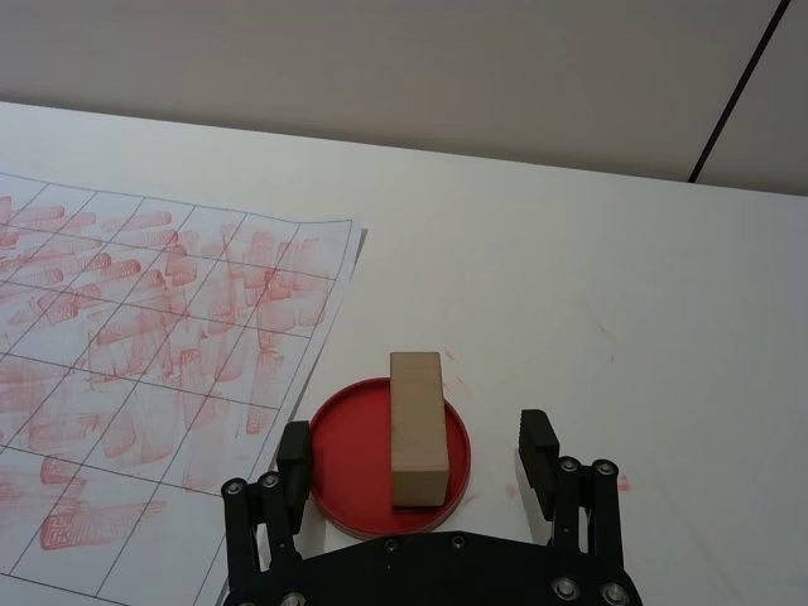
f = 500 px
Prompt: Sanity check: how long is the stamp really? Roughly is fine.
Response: Around 5 centimeters long.

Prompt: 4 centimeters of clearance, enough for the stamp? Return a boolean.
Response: True

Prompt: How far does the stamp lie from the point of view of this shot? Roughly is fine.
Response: Looks like 15 centimeters.

